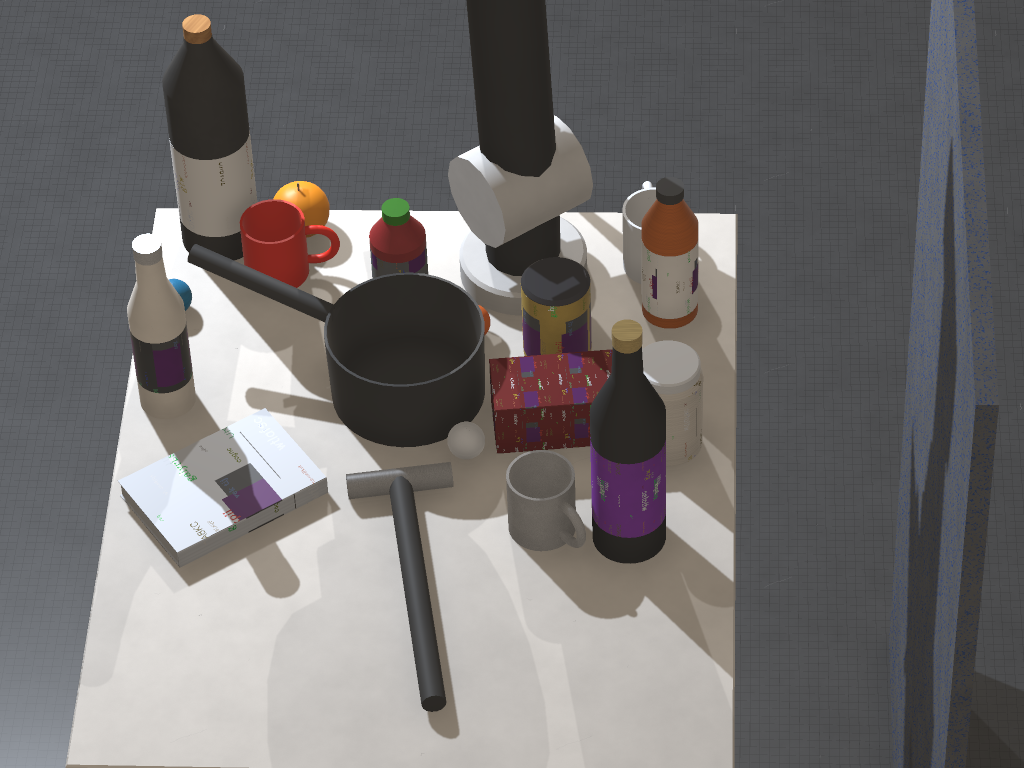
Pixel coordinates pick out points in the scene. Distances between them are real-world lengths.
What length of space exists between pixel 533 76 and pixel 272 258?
15.27 inches

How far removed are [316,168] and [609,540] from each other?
5.486 feet

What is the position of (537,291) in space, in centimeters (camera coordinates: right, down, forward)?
(2.7, -9.8, 395.7)

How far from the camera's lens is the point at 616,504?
3772 mm

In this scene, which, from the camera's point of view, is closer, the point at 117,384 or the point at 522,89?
the point at 522,89

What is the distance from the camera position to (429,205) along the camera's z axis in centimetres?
531.5

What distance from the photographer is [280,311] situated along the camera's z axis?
13.466ft

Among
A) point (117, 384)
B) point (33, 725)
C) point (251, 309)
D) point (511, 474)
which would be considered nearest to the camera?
point (511, 474)

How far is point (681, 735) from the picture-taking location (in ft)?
12.059

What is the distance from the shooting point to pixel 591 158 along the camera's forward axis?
17.630 ft

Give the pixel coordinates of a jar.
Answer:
[678,396]

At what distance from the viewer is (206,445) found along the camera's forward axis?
393.5 centimetres

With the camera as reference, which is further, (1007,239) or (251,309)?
(1007,239)

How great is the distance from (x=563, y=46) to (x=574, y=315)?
5.374 ft

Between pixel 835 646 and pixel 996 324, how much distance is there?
62.2cm

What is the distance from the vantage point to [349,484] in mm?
3889

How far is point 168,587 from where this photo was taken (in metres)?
3.830

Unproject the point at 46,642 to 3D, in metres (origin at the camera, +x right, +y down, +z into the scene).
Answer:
(-0.594, 0.330, 4.770)
